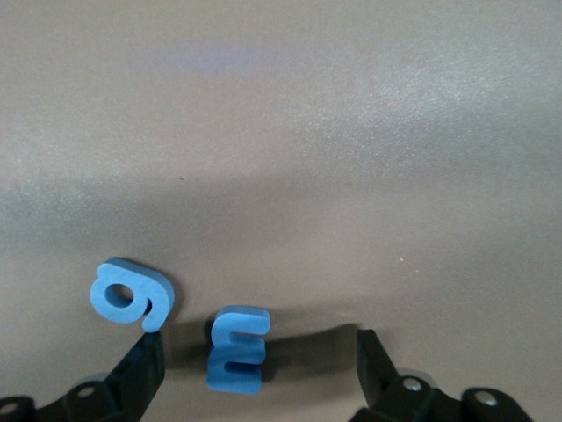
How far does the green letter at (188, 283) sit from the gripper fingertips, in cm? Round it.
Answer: I don't see a green letter.
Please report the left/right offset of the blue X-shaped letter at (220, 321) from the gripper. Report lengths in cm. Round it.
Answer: I don't see any blue X-shaped letter in this image.
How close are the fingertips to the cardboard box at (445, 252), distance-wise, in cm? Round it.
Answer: The camera can't see the cardboard box from here.
